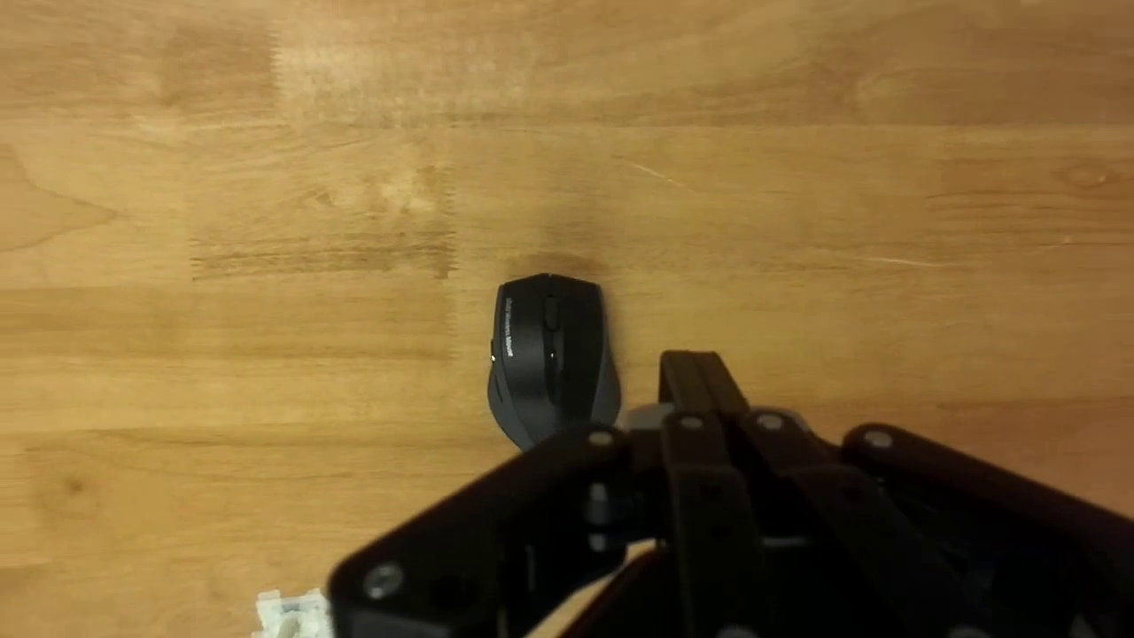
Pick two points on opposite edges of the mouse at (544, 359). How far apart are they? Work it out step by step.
True size ≈ 6.3 cm
Endpoints: (490, 370), (610, 347)
Size in pixels = √((610 - 490)² + (370 - 347)²) = 122 px
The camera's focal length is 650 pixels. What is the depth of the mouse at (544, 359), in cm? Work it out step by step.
Depth = focal length · true size / size in pixels = 650 · 6.3 / 122 = 33.6 cm
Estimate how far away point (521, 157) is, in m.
0.336
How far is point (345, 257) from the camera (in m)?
0.341
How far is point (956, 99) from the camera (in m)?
0.344
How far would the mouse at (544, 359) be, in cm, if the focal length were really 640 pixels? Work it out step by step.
Depth = focal length · true size / size in pixels = 640 · 6.3 / 122 = 33.0 cm
